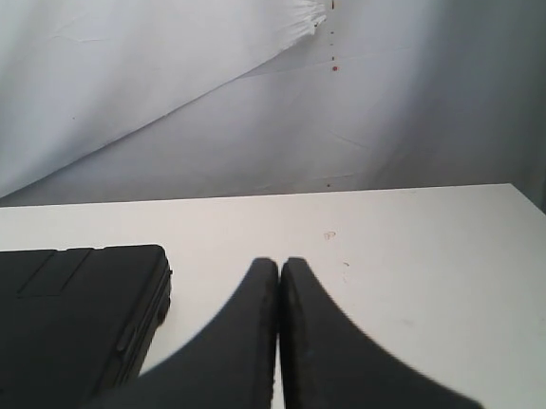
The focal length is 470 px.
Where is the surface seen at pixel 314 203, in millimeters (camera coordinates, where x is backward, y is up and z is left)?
(-683, 1, -61)

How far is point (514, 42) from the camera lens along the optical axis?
892 millimetres

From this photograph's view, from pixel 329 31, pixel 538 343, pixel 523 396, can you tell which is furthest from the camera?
pixel 329 31

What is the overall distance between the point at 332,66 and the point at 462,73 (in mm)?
257

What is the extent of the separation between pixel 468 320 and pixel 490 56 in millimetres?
650

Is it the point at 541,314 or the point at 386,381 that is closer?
the point at 386,381

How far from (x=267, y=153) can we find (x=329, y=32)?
0.271 metres

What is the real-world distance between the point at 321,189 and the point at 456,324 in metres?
0.603

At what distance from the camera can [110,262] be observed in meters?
0.455

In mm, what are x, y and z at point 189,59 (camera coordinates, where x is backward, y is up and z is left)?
(-891, 280, 161)

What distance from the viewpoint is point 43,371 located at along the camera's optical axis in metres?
0.330

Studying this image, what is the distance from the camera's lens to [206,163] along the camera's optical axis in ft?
3.271

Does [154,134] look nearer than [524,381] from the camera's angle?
No

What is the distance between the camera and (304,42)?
88.8 cm

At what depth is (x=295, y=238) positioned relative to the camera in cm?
59.4

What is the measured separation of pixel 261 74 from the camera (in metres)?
0.911

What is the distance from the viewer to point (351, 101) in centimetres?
94.0

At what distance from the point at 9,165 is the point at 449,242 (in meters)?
0.888

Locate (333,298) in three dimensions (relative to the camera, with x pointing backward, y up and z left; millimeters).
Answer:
(-484, -96, -62)

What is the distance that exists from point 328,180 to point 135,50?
1.544ft

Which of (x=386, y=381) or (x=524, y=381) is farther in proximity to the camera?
(x=524, y=381)

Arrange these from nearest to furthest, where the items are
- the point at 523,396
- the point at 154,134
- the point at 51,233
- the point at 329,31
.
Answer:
the point at 523,396 → the point at 51,233 → the point at 329,31 → the point at 154,134

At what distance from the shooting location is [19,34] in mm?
865
